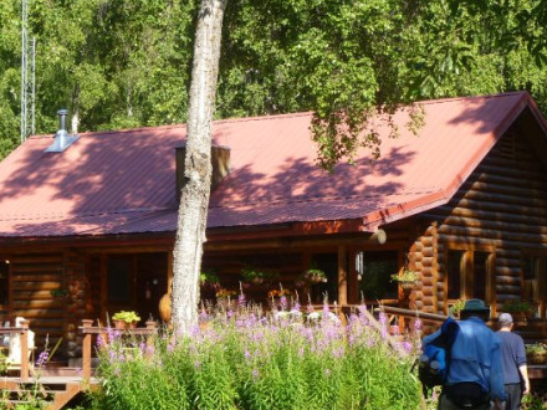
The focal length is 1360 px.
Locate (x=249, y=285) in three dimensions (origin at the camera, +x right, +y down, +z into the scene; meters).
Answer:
(-0.51, 1.70, 28.98)

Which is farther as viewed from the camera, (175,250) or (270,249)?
(270,249)

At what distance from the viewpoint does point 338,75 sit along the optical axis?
26.1 metres

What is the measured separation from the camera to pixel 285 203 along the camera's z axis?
28.6 m

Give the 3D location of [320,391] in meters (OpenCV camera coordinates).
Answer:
(0.70, 2.81, 20.35)

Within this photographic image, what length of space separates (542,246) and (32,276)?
38.4 ft

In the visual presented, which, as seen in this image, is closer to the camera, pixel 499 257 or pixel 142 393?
pixel 142 393

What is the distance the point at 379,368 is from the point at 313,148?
11128mm

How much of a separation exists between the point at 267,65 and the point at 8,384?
9795 mm

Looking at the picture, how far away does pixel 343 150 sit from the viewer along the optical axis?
28.7 m

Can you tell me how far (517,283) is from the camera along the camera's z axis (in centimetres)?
2975

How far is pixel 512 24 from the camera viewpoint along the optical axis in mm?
39220

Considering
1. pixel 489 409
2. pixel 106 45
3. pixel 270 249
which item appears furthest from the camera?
pixel 106 45

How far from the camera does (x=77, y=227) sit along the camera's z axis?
30.0 m

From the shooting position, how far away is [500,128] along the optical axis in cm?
2813

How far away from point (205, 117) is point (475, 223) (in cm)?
727

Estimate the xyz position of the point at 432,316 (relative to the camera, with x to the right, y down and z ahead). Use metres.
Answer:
(2.84, 2.00, 24.31)

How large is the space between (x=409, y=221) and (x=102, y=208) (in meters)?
8.30

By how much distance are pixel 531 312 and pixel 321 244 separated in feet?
17.4

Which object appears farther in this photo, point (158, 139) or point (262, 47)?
point (158, 139)

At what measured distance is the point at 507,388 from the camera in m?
17.9

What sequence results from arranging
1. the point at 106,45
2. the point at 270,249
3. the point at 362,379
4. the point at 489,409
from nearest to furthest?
1. the point at 489,409
2. the point at 362,379
3. the point at 270,249
4. the point at 106,45

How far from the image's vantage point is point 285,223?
2587cm
